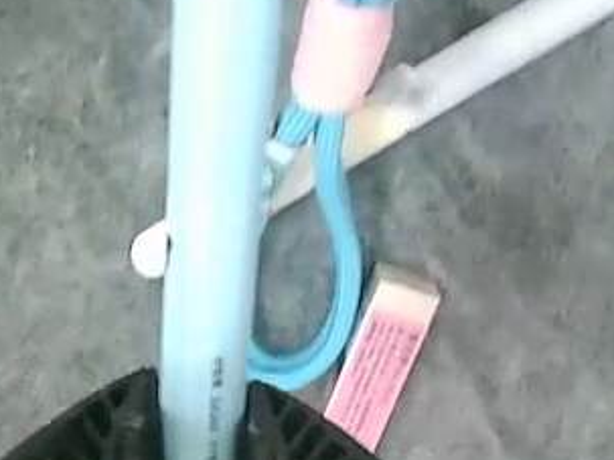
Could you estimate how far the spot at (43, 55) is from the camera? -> 0.210 m
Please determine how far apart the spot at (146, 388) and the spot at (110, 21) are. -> 0.112 m
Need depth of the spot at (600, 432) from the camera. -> 0.252 m
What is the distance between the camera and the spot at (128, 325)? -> 0.234 m
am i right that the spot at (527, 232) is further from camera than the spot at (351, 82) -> Yep
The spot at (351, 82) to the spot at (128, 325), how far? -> 0.101 m
